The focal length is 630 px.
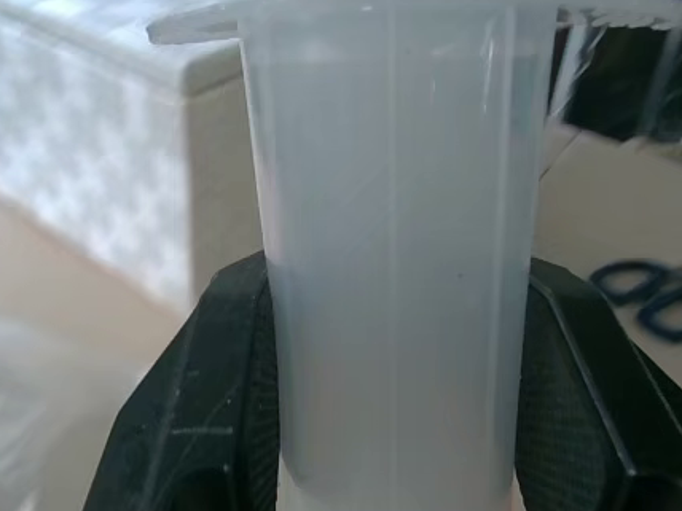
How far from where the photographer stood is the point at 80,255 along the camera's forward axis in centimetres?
41.3

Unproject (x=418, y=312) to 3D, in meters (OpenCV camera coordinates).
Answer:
(0.009, 0.007, 0.074)

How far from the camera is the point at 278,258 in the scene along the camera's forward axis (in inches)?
3.13

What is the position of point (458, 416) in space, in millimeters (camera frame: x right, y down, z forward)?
(15, 20, 79)

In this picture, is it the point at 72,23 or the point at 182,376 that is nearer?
the point at 182,376

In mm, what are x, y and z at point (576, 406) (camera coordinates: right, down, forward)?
(24, 15, 65)

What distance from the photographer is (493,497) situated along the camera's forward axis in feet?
0.286

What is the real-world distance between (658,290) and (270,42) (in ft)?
1.439

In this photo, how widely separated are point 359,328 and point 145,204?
30.3 cm

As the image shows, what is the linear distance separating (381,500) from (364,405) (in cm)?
1.6

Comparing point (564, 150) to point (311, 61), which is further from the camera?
point (564, 150)

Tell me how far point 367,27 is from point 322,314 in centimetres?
3.4

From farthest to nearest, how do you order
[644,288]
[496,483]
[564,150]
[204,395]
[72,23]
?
[564,150] → [644,288] → [72,23] → [496,483] → [204,395]

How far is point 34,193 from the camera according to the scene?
1.386 feet

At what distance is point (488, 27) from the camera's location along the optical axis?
6.5cm

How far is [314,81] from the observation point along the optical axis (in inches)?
2.70

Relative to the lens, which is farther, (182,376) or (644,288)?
(644,288)

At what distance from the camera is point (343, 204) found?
0.235 feet

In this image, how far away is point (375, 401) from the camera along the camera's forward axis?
79 millimetres

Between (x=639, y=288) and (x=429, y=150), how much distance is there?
421mm

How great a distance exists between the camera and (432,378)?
7.6 centimetres

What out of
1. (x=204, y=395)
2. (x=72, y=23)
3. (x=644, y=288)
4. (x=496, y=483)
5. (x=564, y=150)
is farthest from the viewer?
(x=564, y=150)
